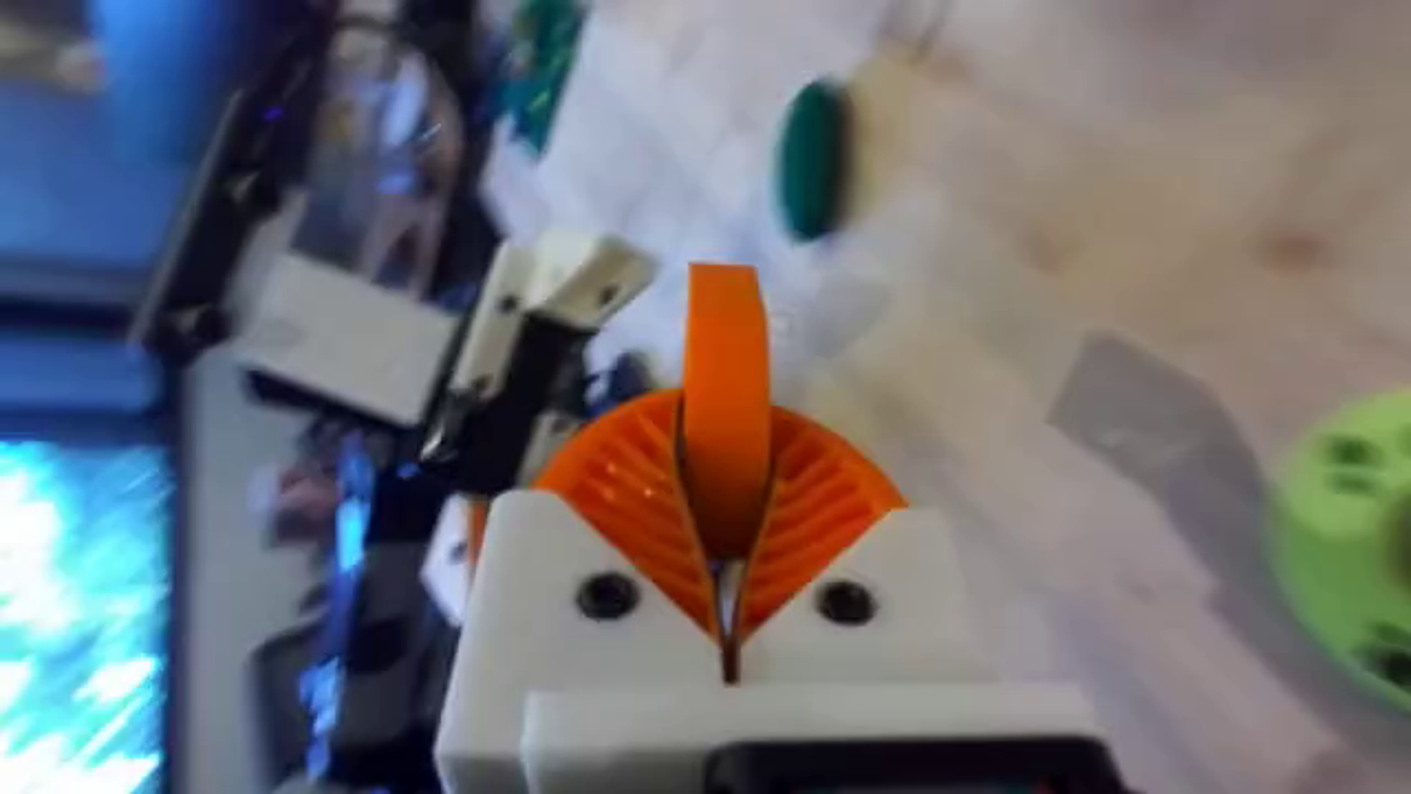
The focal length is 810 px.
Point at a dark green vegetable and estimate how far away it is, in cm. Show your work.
Position in the image: (814, 155)
Endpoints: (814, 80), (814, 239)
Size in pixels = 239 - 80 = 159 px
Real size ≈ 8.8 cm
Depth = focal length * real size / size in pixels = 810 * 8.8 / 159 = 44.8 cm
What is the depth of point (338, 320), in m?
0.371
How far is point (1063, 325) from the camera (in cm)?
32.7
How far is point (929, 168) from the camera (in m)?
0.396
